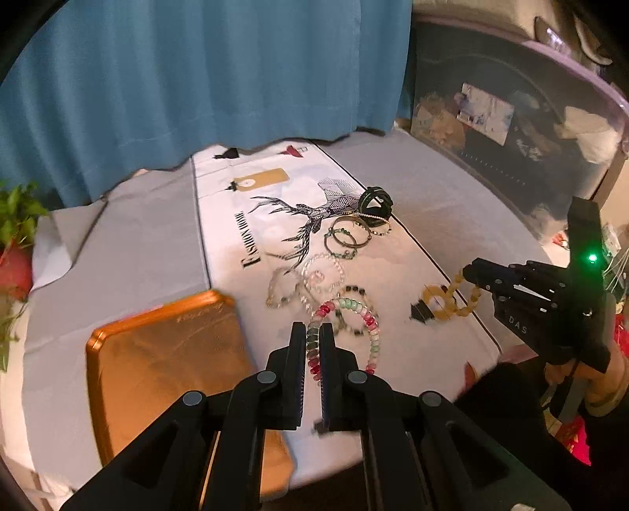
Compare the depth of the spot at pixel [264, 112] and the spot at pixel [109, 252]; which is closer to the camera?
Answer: the spot at pixel [109, 252]
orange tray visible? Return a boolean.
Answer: true
